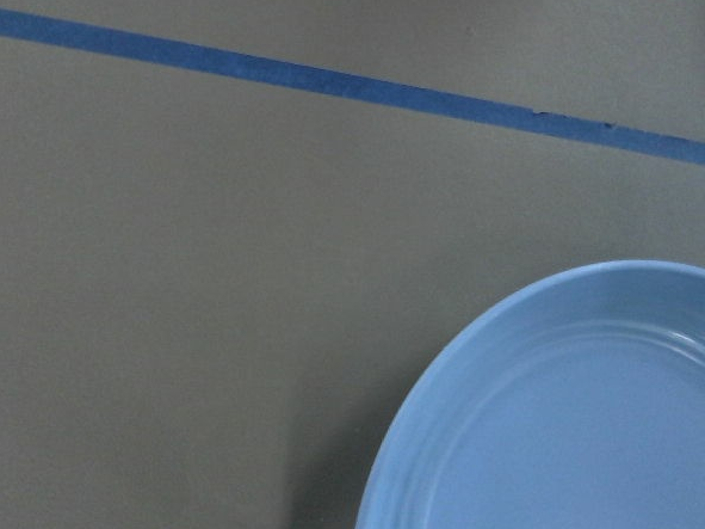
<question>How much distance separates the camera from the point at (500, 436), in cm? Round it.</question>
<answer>~18 cm</answer>
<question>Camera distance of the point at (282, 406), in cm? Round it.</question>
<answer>~18 cm</answer>
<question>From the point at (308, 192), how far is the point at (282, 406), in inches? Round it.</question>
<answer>~3 in</answer>
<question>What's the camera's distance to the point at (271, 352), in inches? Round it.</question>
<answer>~7 in</answer>
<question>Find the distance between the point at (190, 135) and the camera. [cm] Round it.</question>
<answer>~19 cm</answer>
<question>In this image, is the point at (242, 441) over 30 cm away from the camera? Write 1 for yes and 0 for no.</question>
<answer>0</answer>
